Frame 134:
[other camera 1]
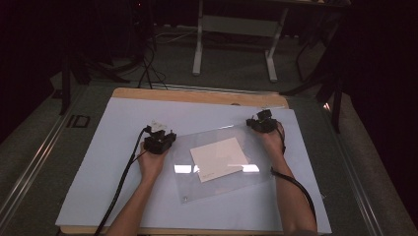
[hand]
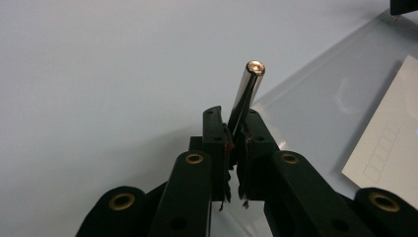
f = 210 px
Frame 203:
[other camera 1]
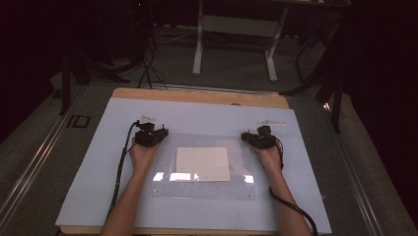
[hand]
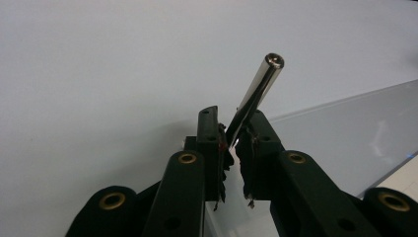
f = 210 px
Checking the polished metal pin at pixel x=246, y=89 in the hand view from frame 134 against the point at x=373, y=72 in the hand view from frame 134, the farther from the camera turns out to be the point at x=373, y=72 in the hand view from frame 134.
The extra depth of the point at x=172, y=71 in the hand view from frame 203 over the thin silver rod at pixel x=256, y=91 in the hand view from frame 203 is 7.4 centimeters.
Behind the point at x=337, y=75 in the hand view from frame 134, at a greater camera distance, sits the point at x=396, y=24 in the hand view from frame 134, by 8.7 centimeters.
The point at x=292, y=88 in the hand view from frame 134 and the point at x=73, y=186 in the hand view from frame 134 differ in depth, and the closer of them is the point at x=73, y=186 in the hand view from frame 134.
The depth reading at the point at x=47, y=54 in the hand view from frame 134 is 15.4 centimeters.
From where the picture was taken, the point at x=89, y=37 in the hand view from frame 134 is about 17.2 centimeters away.
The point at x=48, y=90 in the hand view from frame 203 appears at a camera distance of 11.7 centimeters.
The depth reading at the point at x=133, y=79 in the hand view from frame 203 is 13.6 centimeters.
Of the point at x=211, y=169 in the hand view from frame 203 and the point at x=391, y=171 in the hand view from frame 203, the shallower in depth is the point at x=211, y=169 in the hand view from frame 203.
